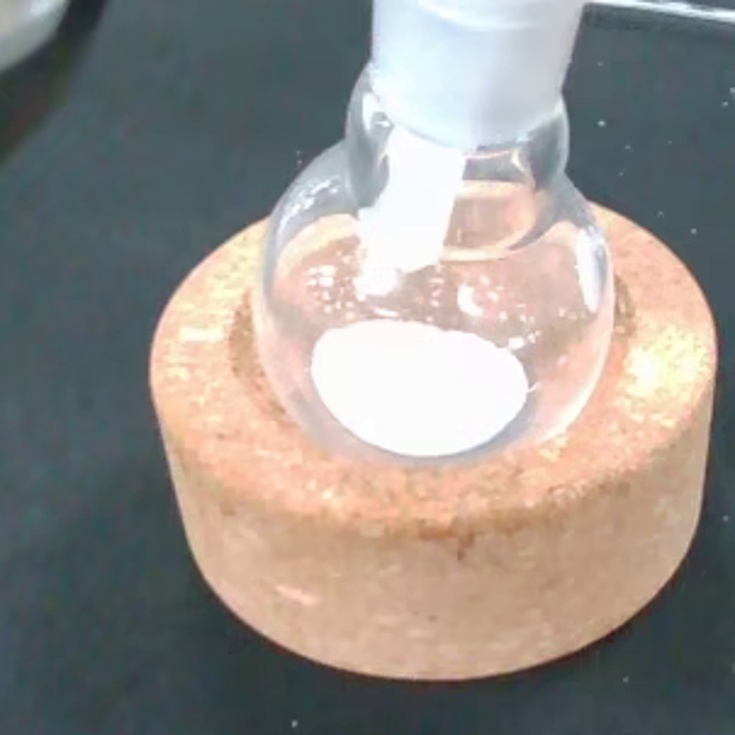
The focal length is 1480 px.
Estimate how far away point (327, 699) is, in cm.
20.1
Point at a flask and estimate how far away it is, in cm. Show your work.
Location: (434, 300)
Edge pixels: (276, 209), (590, 209)
Size in pixels = 590 - 276 = 314 px
Actual size ~ 4.2 cm
Distance from the camera = focal length * actual size / size in pixels = 1480 * 4.2 / 314 = 19.8 cm
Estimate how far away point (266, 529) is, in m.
0.189
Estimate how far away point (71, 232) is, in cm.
27.9
